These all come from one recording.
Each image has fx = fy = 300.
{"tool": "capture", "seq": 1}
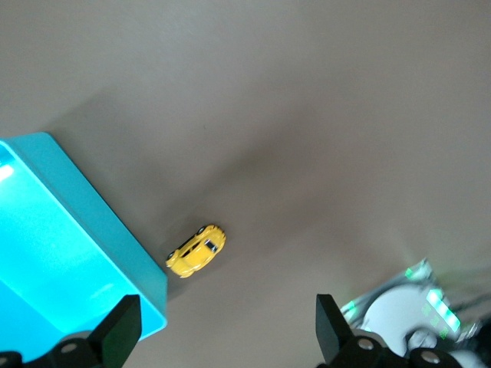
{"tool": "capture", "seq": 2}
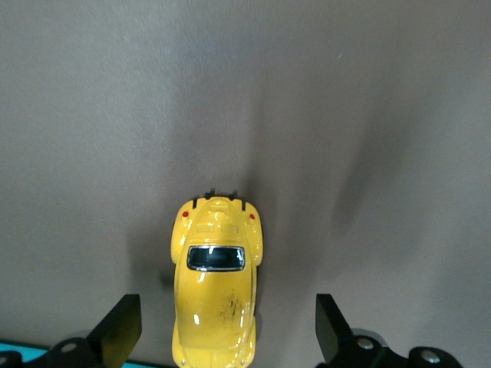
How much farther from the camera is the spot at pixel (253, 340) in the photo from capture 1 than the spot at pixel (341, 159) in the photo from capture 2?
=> 449 millimeters
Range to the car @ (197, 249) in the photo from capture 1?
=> Roughly 469 millimeters
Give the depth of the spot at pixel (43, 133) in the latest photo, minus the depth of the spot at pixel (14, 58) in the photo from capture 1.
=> -232 millimeters
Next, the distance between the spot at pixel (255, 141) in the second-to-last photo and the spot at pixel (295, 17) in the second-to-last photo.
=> Roughly 176 millimeters
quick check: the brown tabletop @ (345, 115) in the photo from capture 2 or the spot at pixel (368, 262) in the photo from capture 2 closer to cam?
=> The brown tabletop @ (345, 115) in the photo from capture 2
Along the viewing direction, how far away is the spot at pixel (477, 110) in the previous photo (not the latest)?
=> Roughly 479 millimeters
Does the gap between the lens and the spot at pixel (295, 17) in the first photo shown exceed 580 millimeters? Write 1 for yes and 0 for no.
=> 0
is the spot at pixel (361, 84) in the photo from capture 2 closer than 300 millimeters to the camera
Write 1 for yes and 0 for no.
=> 1
